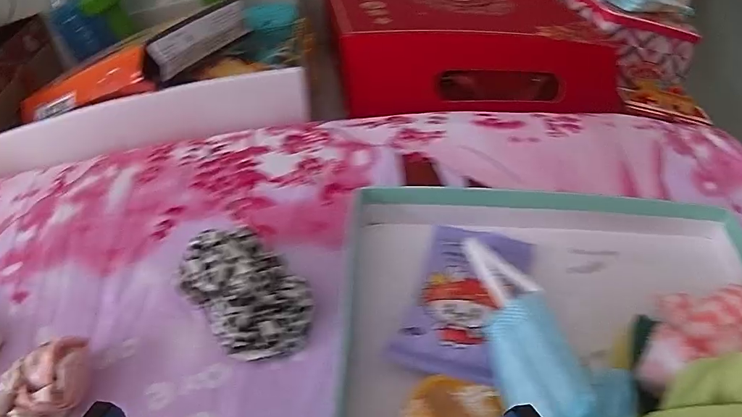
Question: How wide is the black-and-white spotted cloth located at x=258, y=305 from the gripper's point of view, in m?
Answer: About 0.050 m, judging by the image.

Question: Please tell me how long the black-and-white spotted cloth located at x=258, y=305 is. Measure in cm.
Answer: I'd put the black-and-white spotted cloth located at x=258, y=305 at 7.9 cm.

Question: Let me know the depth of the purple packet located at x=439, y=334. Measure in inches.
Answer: Somewhere near 8.3 in.

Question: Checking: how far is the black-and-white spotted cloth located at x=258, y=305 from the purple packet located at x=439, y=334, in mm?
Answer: Around 93 mm.

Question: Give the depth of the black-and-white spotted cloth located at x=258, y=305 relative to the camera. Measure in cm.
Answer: I'd estimate 23.0 cm.

